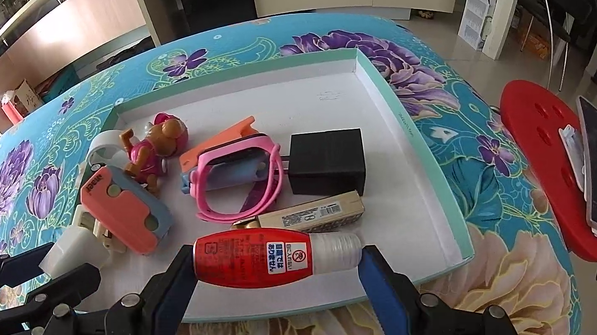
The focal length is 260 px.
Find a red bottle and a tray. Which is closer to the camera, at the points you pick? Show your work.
Red bottle: at (261, 257), depth ≈ 10.4 cm
Tray: at (425, 161), depth ≈ 16.3 cm
Depths: 10.4 < 16.3
Closer to the camera: red bottle
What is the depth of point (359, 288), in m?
0.143
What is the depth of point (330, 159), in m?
0.164
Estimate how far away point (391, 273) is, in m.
0.087
